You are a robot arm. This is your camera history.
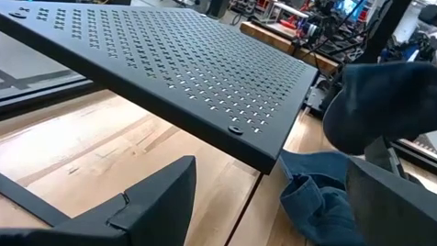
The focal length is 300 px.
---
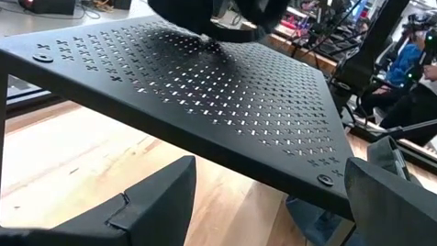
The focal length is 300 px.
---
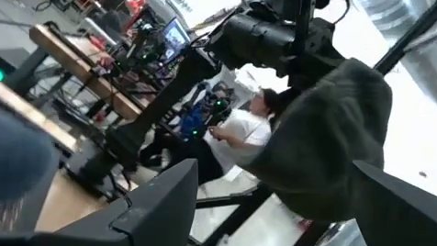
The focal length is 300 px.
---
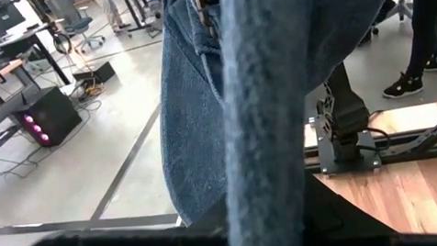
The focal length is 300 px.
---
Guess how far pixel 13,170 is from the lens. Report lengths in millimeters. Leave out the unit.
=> 3368
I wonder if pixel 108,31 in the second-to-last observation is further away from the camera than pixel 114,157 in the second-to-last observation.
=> Yes
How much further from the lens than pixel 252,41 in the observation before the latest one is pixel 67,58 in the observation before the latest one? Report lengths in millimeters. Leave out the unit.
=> 1263
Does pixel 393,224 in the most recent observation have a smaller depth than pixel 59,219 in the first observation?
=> No
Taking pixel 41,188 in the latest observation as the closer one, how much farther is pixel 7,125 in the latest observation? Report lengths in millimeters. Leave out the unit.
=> 959
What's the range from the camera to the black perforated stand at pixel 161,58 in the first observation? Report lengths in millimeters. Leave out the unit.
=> 233
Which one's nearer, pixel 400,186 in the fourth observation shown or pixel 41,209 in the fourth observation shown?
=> pixel 400,186 in the fourth observation shown
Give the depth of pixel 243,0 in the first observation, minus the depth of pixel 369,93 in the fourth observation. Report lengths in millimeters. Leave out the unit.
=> 1777
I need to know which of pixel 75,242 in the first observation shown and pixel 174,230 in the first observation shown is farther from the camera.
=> pixel 174,230 in the first observation shown
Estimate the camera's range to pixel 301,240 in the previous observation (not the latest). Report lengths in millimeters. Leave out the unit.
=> 936
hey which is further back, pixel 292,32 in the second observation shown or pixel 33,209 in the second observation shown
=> pixel 292,32 in the second observation shown
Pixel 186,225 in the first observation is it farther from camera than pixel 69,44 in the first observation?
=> No
